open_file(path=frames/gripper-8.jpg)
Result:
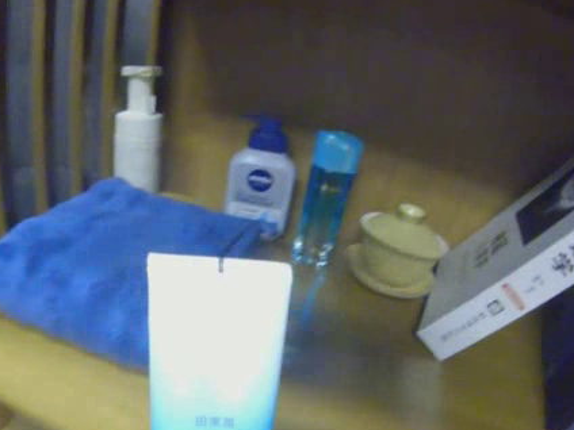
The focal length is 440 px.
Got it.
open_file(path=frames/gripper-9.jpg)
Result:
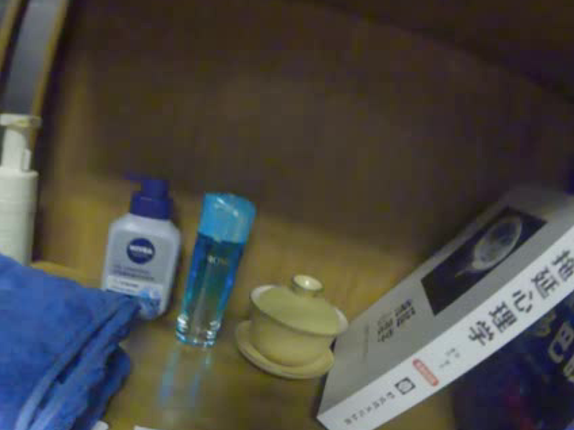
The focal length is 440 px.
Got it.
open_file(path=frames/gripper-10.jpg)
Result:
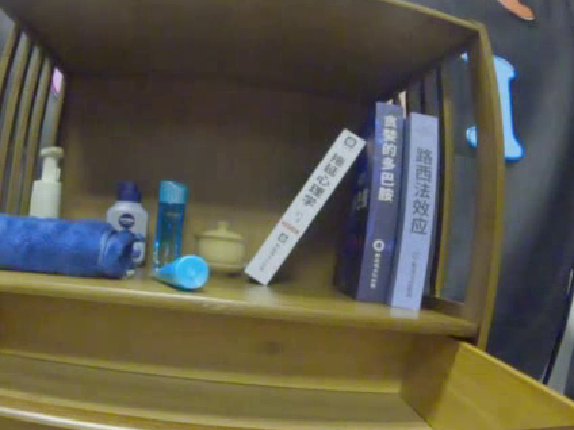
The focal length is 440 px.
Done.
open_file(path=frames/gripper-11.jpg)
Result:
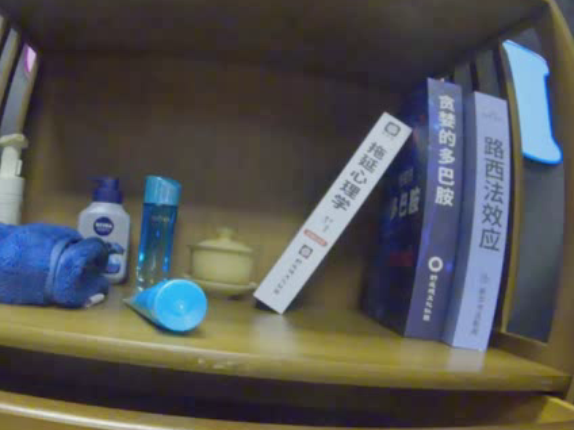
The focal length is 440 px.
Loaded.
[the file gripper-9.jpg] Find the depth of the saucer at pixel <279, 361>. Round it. 31 cm.
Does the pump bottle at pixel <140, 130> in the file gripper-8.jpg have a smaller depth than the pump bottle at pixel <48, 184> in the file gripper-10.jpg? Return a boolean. True
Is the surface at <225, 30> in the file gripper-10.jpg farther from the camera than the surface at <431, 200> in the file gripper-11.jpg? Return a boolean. True
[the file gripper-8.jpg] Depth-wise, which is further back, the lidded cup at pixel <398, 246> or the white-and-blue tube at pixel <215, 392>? The lidded cup.
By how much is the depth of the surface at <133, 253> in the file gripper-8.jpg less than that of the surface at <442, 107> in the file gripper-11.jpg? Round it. 12 cm.
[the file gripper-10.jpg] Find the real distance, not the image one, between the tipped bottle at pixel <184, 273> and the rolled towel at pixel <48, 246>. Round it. 14 cm.
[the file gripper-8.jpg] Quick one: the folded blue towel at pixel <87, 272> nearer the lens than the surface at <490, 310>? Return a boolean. True
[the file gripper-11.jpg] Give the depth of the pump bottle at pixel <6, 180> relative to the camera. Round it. 41 cm.
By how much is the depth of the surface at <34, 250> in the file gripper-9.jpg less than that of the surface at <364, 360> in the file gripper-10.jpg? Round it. 6 cm.
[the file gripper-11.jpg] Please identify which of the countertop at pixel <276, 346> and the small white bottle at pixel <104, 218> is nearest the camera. The countertop.
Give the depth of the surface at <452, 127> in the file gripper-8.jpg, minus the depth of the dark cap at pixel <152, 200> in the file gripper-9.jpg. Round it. 5 cm.
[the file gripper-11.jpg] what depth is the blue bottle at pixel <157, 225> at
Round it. 46 cm.
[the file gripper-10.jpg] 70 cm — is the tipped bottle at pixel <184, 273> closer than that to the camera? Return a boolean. True
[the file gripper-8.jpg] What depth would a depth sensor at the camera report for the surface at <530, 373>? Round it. 30 cm.
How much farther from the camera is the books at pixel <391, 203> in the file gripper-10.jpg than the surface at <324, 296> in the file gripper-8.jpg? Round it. 14 cm.
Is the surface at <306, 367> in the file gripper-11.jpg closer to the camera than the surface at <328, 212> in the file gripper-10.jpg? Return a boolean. True
